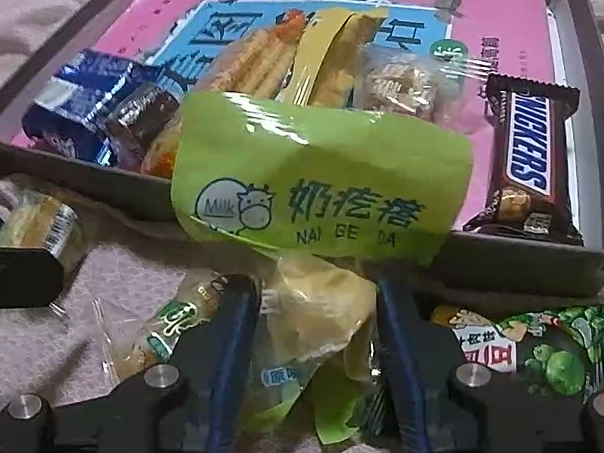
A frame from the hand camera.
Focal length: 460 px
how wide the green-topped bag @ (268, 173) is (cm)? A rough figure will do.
I'd estimate 4 centimetres.
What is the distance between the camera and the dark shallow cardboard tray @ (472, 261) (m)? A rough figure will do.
Depth: 0.13 metres.
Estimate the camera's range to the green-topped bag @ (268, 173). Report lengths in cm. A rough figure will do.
Estimated at 11 centimetres.
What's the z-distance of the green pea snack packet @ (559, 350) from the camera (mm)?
104 millimetres.
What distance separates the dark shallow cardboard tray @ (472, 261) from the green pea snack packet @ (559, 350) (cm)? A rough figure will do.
About 4 centimetres apart.
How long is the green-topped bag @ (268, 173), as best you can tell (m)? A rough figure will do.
Maybe 0.07 metres.
